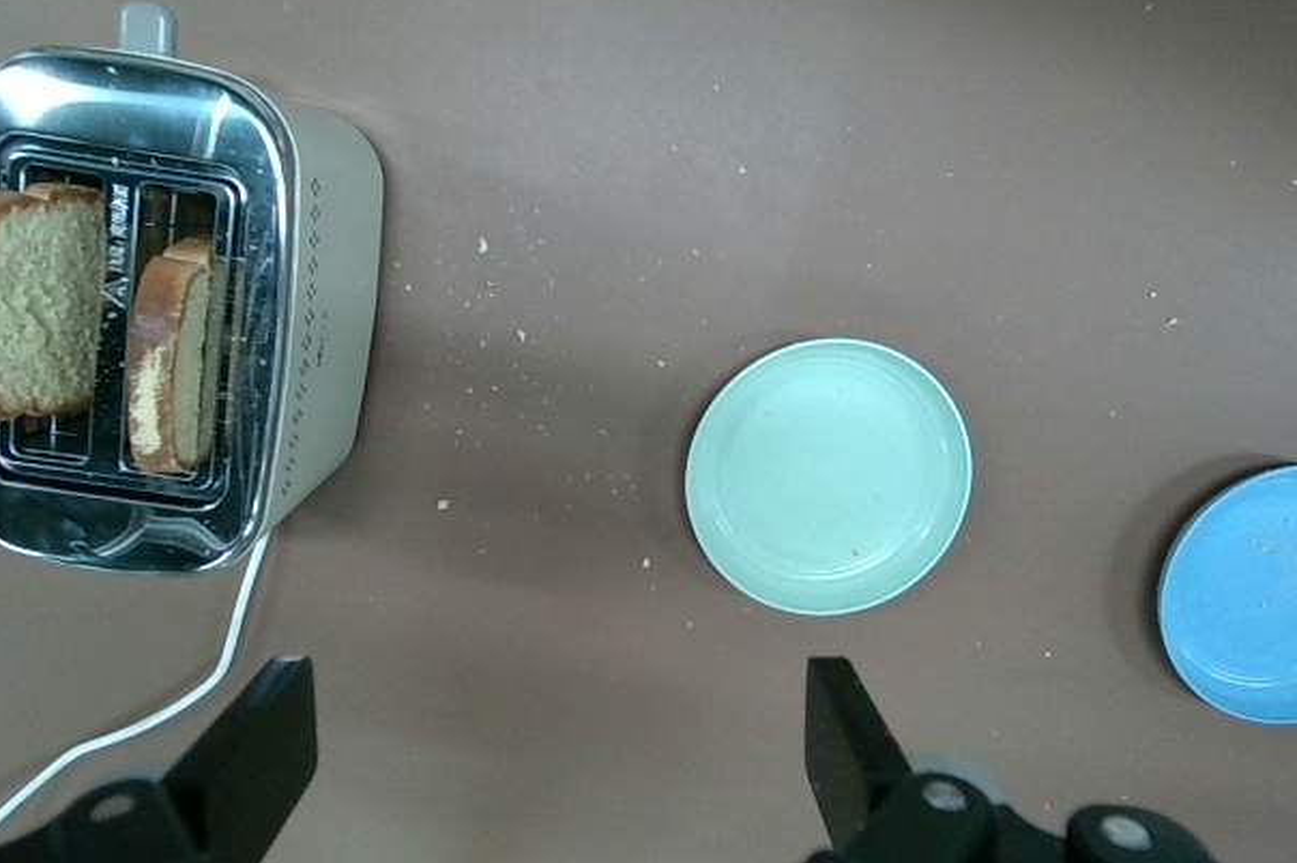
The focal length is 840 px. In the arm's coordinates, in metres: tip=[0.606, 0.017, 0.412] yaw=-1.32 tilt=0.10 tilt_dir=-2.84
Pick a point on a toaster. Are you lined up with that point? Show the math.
Toaster: pixel (187, 151)
Spot straight below the gripper: (599, 336)
Offset right in the picture ≈ -0.180 m
Offset up in the picture ≈ 0.118 m
Picture right, in the arm's axes = (cos(yaw), sin(yaw)) = (cos(-1.32), sin(-1.32)) = (0.248, -0.969)
Picture up, in the arm's axes = (-sin(yaw), cos(yaw)) = (0.969, 0.248)
Move = offset right · picture right + offset up · picture up = -0.180 · (0.248, -0.969) + 0.118 · (0.969, 0.248) = (0.070, 0.204) m
Goal = tip + move = (0.606, 0.017) + (0.070, 0.204) = (0.676, 0.221) m
Distance to move = √(0.070² + 0.204²) = 0.216 m
Lined up (within 0.02 m)? 0.216 ≥ 0.02, so no
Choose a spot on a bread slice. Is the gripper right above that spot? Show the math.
Bread slice: pixel (20, 258)
Spot straight below the gripper: (599, 336)
Offset right in the picture ≈ -0.248 m
Offset up in the picture ≈ 0.073 m
Picture right, in the arm's axes = (cos(yaw), sin(yaw)) = (cos(-1.32), sin(-1.32)) = (0.248, -0.969)
Picture up, in the arm's axes = (-sin(yaw), cos(yaw)) = (0.969, 0.248)
Move = offset right · picture right + offset up · picture up = -0.248 · (0.248, -0.969) + 0.073 · (0.969, 0.248) = (0.009, 0.258) m
Goal = tip + move = (0.606, 0.017) + (0.009, 0.258) = (0.615, 0.275) m
Distance to move = √(0.009² + 0.258²) = 0.258 m
Lined up (within 0.02 m)? 0.258 ≥ 0.02, so no
